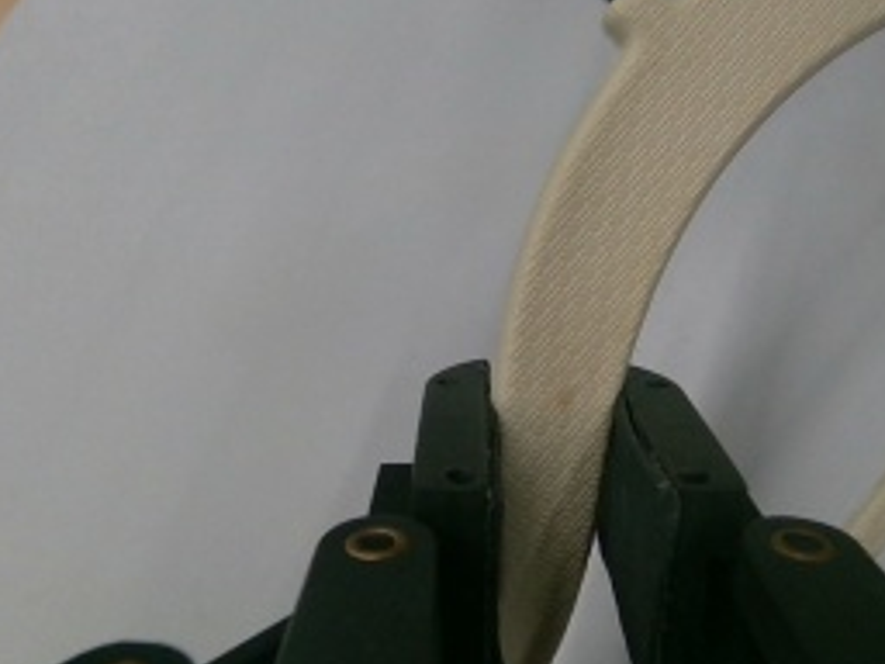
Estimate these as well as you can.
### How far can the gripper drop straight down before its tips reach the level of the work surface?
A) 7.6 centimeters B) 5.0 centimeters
B) 5.0 centimeters

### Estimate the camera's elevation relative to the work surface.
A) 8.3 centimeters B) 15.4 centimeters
B) 15.4 centimeters

